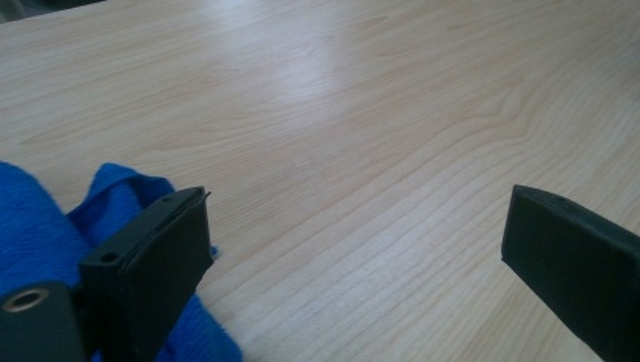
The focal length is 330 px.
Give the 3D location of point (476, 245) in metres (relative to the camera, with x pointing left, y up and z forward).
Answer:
(-0.087, -0.036, 0.182)

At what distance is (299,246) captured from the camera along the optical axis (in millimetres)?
178

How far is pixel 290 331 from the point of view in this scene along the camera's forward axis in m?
0.152

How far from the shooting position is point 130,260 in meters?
0.061

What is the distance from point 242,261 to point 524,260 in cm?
12.9

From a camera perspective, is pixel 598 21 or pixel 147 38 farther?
pixel 598 21

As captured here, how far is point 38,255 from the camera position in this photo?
0.393ft

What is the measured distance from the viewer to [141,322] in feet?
0.203

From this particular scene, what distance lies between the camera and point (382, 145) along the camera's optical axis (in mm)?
225

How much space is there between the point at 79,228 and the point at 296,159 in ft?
0.400

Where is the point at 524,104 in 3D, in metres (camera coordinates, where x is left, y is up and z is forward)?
(-0.162, 0.061, 0.258)

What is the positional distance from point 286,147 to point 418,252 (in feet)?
0.354

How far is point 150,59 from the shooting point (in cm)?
27.8

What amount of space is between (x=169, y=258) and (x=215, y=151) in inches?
6.06

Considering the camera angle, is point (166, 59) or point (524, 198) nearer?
point (524, 198)

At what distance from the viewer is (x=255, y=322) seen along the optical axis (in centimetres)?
15.4

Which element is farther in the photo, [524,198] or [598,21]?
[598,21]

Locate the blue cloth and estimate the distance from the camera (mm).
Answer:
(33, 227), 136 mm
